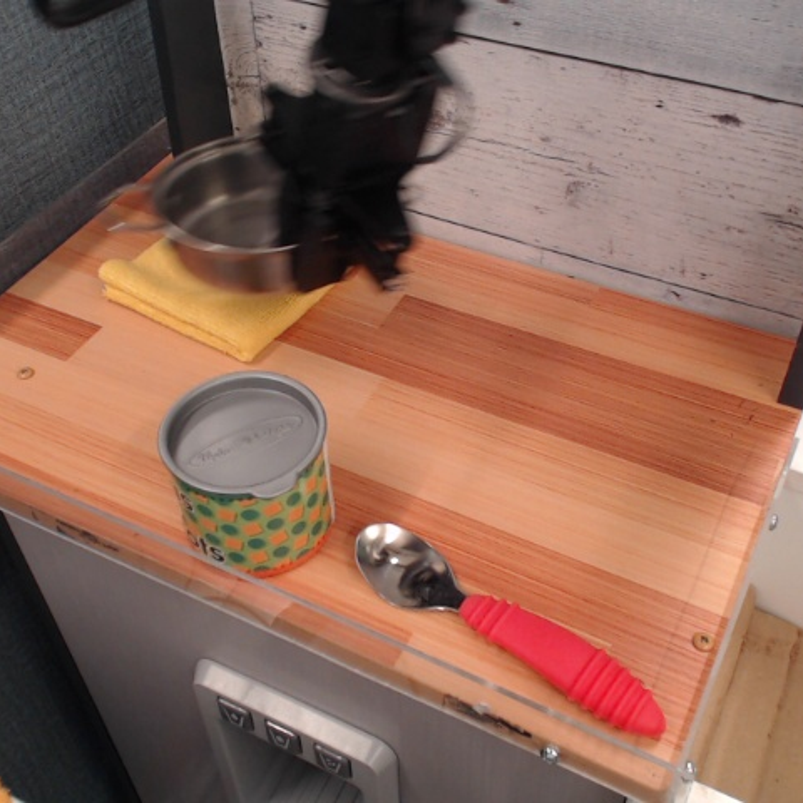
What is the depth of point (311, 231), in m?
0.427
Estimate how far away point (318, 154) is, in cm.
40.7
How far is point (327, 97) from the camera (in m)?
0.388
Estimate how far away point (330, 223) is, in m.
0.416
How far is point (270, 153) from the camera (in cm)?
44.8
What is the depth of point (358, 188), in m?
0.409
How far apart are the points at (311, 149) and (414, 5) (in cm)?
8.3
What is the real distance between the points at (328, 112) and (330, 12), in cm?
3.9
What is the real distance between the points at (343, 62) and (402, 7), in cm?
3.2
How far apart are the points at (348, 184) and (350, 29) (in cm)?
6.5
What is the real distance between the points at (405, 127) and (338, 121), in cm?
3.2
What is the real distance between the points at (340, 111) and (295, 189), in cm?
5.2
